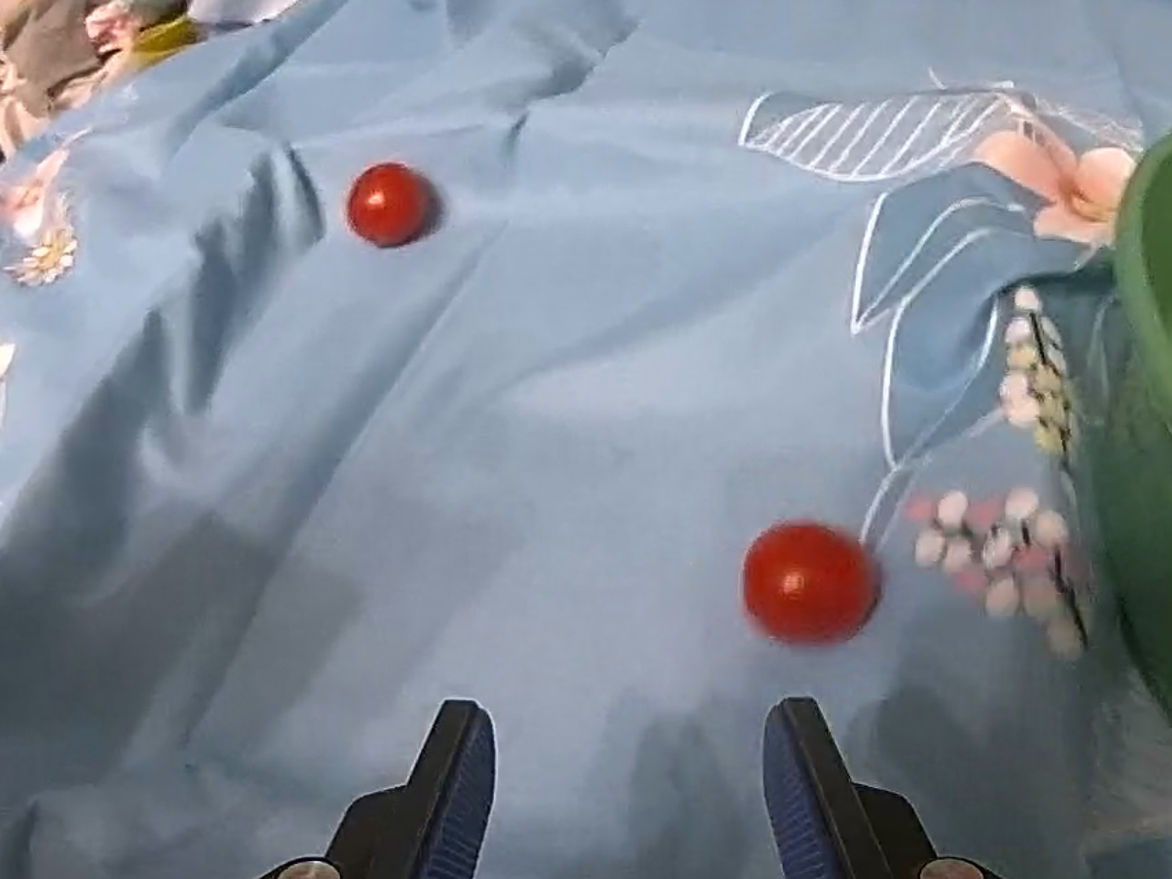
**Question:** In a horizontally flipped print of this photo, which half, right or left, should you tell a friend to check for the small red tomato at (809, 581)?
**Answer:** left

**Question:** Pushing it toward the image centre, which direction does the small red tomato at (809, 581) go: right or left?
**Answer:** left

